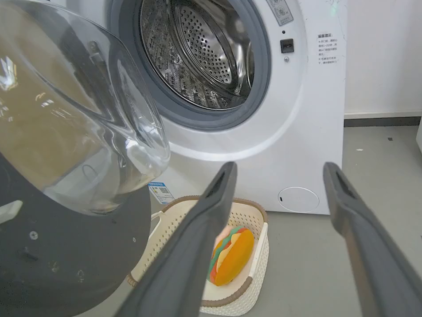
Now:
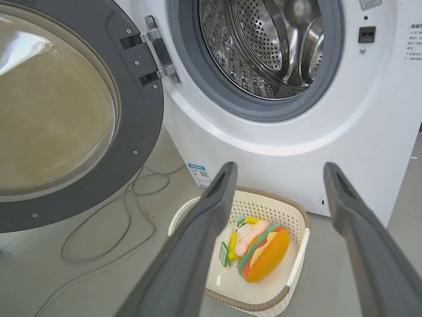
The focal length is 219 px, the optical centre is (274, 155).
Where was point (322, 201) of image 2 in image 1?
[280, 198]
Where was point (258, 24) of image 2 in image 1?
[204, 42]
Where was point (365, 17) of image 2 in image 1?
[283, 32]
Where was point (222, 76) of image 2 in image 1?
[171, 92]
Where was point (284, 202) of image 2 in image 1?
[243, 203]
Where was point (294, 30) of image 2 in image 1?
[238, 46]
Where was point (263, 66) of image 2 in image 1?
[214, 81]
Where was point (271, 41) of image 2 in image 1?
[219, 57]
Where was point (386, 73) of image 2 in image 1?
[307, 77]
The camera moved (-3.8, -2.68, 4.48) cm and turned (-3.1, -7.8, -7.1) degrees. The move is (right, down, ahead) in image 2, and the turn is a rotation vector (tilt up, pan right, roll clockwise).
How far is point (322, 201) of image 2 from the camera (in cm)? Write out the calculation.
Match in image 1: (280, 198)
Lens distortion: small
Corrected for the turn = (280, 198) rotated by (3.1, 7.8, 7.1) degrees = (305, 189)
Parallax in x = 305 − 322 = -17 px
Pixels from centre = 305 − 274 = 31 px
Depth = (focal length × move right − pixels from centre × move ahead) ÷ parallax = (219 × (-3.8) − 31 × 4.48) ÷ (-17) = (-832.2 − 138.88) ÷ (-17) = -971.08 ÷ (-17) = 57.1 cm
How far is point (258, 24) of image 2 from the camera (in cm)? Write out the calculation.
Match in image 1: (204, 42)
Lens distortion: small
Corrected for the turn = (204, 42) rotated by (3.1, 7.8, 7.1) degrees = (249, 24)
Parallax in x = 249 − 258 = -9 px, too small to triangulate
Depth ≈ 71.7 cm
